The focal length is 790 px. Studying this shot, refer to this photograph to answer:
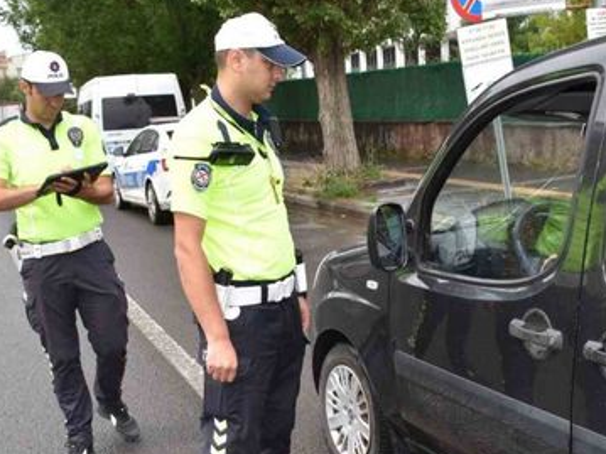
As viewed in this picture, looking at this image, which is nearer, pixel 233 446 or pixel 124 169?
pixel 233 446

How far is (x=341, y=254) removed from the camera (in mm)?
3350

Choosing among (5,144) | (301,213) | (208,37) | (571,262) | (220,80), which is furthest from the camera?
(208,37)

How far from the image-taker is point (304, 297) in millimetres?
2821

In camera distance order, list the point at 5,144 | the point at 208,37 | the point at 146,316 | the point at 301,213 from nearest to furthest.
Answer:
the point at 5,144
the point at 146,316
the point at 301,213
the point at 208,37

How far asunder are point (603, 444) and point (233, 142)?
1332mm

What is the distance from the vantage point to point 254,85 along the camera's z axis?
7.94 ft

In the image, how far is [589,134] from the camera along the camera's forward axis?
205 centimetres

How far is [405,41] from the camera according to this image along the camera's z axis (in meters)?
16.2

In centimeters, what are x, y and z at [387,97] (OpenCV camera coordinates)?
(191, -294, 1774)

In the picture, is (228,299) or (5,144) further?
(5,144)

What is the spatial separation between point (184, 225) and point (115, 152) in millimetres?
12871

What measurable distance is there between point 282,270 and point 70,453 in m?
1.79

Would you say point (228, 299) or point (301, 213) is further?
point (301, 213)

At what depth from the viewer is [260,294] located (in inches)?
99.2

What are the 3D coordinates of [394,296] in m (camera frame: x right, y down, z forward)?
(0.33, 0.25, 2.84)

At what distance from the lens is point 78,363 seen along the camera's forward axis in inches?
148

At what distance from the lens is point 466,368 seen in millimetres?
2448

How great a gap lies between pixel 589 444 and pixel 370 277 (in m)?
1.17

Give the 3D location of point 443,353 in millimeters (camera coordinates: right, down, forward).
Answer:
(460, 415, 2566)

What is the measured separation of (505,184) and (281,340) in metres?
1.06

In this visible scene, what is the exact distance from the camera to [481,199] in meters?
2.91

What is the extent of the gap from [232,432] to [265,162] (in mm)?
877
